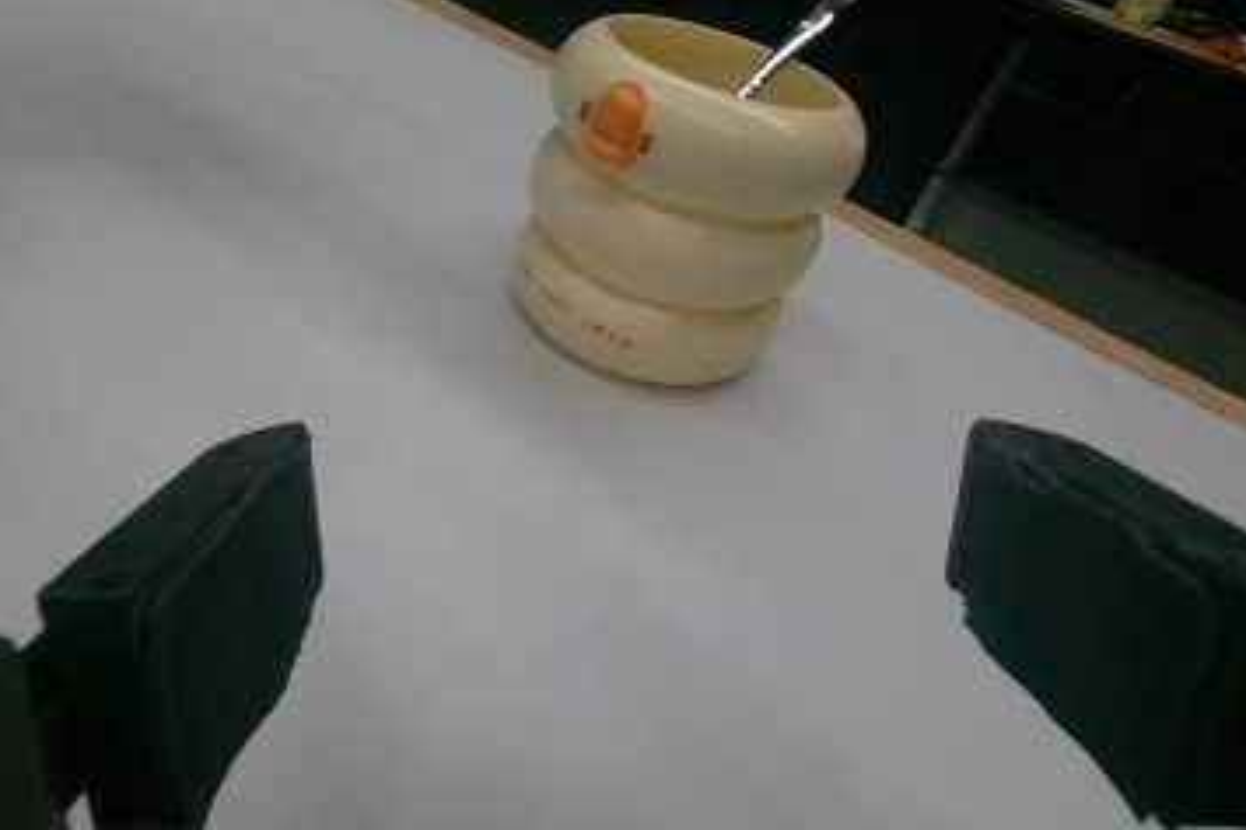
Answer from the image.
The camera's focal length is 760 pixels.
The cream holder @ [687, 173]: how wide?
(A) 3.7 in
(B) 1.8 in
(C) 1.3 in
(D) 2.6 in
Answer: (A) 3.7 in
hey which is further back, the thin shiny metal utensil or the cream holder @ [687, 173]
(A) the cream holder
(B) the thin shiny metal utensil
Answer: (B) the thin shiny metal utensil
